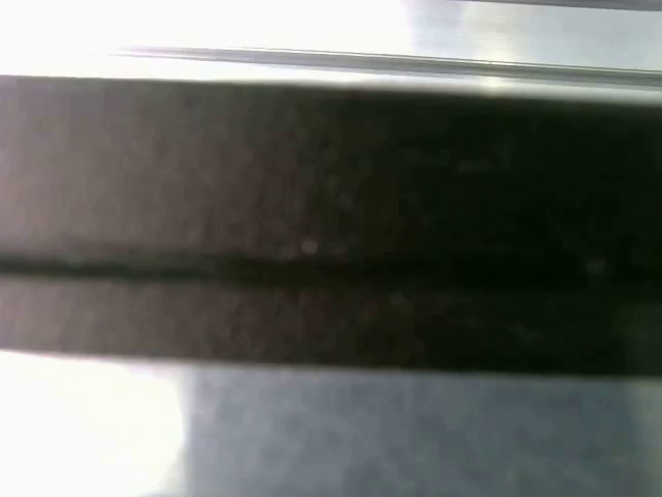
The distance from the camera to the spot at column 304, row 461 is 15 cm.
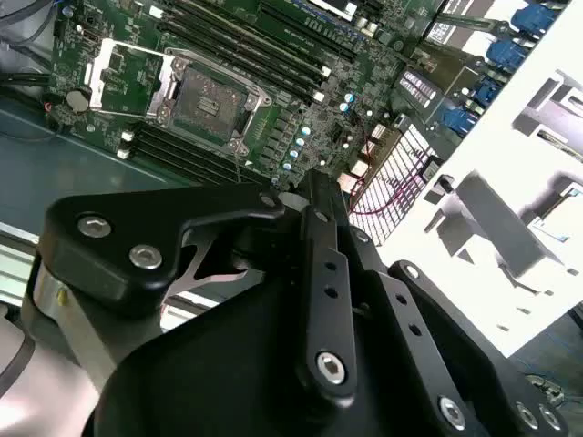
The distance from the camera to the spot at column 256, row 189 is 12 cm.
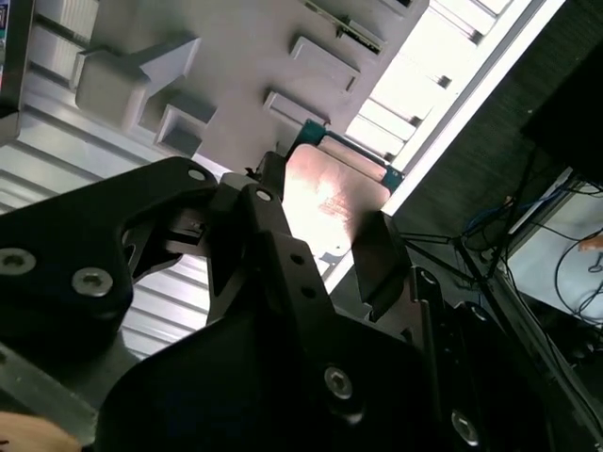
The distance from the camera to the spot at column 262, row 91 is 32 cm.
